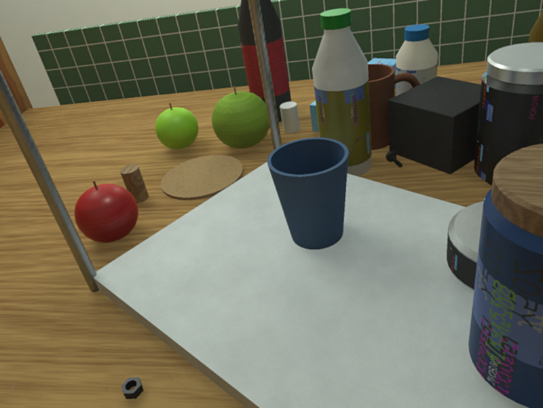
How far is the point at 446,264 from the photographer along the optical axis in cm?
36.7

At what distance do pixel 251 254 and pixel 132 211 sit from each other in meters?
0.146

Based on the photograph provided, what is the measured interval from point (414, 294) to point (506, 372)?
3.85 inches

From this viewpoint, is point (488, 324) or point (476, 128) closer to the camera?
point (488, 324)

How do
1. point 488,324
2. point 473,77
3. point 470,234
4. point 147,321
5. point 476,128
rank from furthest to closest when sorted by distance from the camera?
point 473,77, point 476,128, point 147,321, point 470,234, point 488,324

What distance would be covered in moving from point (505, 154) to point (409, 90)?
145mm

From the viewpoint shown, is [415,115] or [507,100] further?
[415,115]

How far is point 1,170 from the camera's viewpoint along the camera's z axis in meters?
0.707

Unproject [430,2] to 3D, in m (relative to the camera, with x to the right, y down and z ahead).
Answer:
(0.290, -0.367, 0.850)

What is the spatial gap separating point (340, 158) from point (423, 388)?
0.192 meters

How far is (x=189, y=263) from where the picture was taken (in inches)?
16.52

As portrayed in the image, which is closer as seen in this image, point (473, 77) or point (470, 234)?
point (470, 234)

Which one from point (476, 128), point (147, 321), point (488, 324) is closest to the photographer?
point (488, 324)

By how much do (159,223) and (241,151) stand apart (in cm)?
17.2

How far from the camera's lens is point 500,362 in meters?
0.255

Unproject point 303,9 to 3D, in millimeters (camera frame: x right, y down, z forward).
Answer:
(60, -371, 889)

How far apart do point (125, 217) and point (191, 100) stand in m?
0.415

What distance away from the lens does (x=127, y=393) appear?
323 millimetres

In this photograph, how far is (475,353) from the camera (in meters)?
0.277

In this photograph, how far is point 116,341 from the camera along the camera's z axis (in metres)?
0.375

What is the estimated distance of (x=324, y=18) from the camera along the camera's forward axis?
0.455 meters

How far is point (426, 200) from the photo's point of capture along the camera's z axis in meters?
0.444

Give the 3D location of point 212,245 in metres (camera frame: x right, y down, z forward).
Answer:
(-0.055, 0.038, 0.437)
